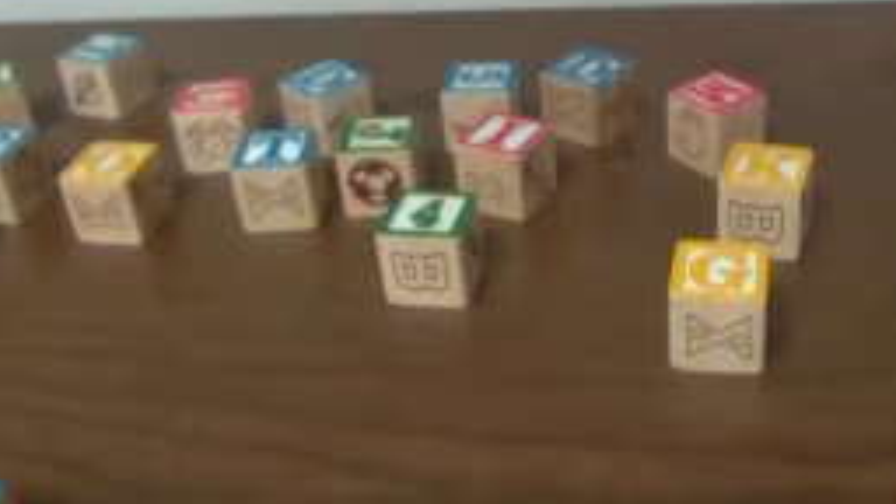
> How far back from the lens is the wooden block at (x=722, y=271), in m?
0.356
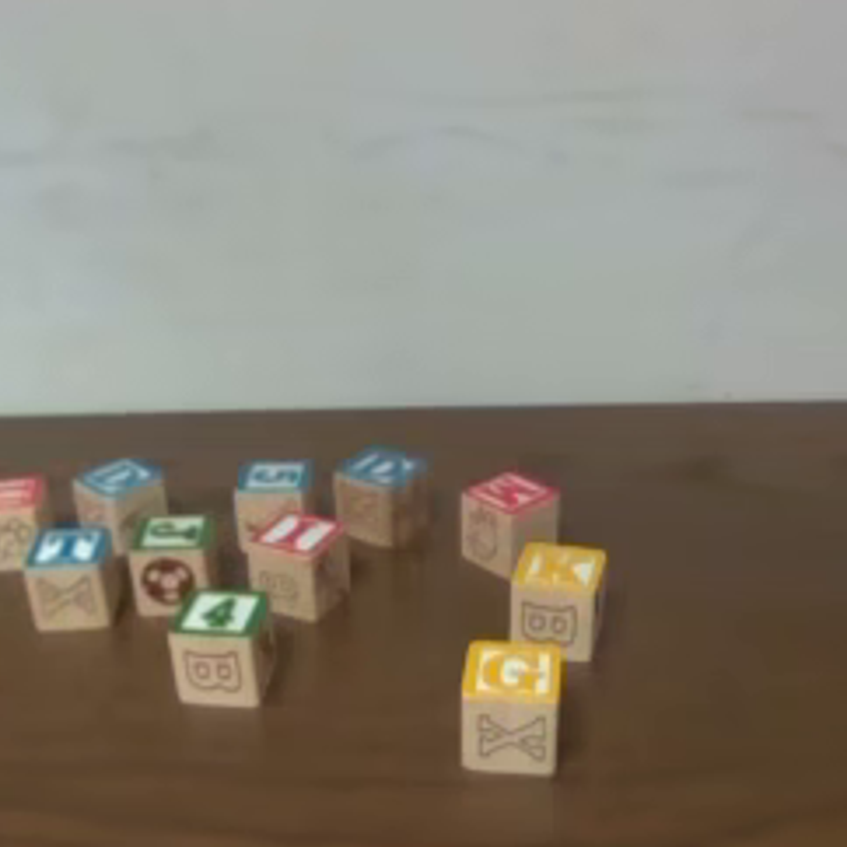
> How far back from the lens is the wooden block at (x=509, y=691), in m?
0.350
